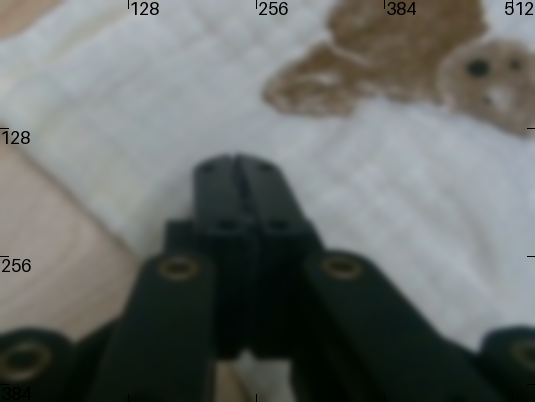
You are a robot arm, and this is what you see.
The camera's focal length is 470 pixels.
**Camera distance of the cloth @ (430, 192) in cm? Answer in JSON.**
{"estimate_cm": 12.5}

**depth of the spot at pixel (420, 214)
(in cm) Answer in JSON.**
{"estimate_cm": 12.3}

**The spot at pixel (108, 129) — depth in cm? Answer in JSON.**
{"estimate_cm": 11.5}

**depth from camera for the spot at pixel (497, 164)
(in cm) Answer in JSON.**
{"estimate_cm": 13.1}

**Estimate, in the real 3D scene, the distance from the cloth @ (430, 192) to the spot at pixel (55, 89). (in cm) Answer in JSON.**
{"estimate_cm": 10.0}

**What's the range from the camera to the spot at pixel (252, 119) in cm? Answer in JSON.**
{"estimate_cm": 12.3}

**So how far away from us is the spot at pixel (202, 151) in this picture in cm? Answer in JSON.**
{"estimate_cm": 11.7}

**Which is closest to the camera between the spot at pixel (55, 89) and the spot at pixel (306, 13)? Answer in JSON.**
{"estimate": "spot at pixel (55, 89)"}

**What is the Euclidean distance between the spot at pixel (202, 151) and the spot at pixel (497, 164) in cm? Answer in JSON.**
{"estimate_cm": 7.7}

